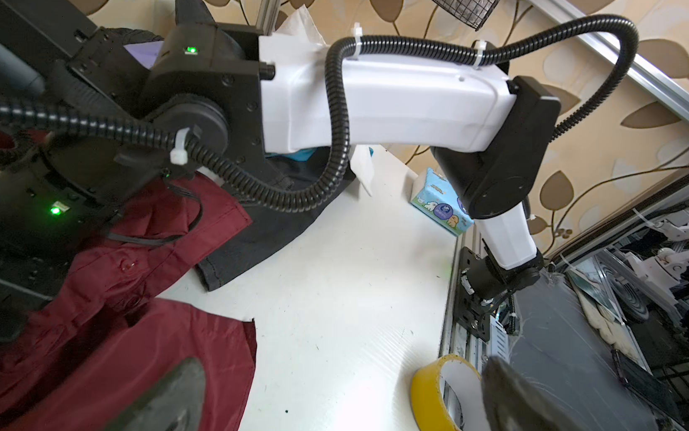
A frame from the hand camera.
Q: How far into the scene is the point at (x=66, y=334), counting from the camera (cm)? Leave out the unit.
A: 20.2
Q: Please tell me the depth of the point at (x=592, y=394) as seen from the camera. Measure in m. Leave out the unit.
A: 0.531
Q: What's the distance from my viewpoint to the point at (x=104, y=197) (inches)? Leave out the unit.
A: 6.8
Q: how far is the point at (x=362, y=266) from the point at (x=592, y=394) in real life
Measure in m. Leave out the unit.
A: 0.509
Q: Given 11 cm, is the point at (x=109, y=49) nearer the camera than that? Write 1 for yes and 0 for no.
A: 0
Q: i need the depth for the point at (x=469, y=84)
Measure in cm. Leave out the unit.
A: 18.3
